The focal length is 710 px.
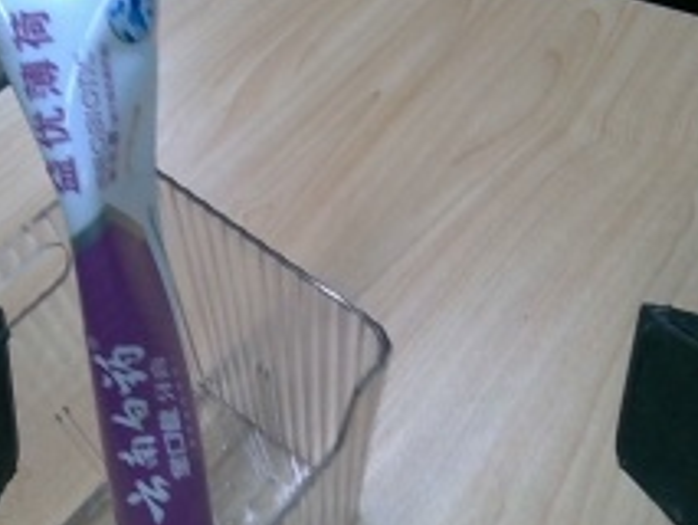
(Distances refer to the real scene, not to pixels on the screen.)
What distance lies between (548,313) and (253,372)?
126 millimetres

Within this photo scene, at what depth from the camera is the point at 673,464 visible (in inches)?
3.62

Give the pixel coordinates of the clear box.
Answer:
[283,398]

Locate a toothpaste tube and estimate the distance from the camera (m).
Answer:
(119, 234), 0.152 m

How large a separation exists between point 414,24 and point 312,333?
275mm

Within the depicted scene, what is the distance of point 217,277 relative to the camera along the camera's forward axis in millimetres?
195

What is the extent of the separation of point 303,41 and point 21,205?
178 millimetres

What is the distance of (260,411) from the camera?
0.245 m

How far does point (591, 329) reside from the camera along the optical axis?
0.935 feet

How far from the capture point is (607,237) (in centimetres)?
31.3

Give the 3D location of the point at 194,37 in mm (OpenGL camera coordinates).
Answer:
(-89, 129, -406)

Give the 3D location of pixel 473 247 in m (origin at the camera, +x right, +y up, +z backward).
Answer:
(0.050, 0.006, -0.310)

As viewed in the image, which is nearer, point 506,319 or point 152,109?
point 152,109

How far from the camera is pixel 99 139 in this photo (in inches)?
5.67

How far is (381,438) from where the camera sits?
256 millimetres

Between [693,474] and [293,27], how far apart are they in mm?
364

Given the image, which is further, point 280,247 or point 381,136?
point 381,136

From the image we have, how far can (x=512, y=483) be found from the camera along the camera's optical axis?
0.808 feet

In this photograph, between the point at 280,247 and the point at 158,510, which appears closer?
the point at 158,510
